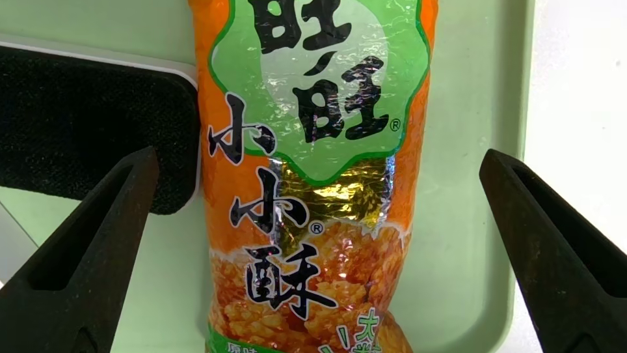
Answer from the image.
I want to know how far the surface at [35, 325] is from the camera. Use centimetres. 6.2 centimetres.
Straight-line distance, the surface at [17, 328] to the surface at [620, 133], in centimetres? 21.8 centimetres.
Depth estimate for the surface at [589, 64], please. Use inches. 7.0 inches.
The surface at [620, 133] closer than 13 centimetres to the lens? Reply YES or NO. NO.
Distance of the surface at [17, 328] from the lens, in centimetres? 6.1 centimetres.
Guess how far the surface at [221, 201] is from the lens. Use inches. 5.8 inches.
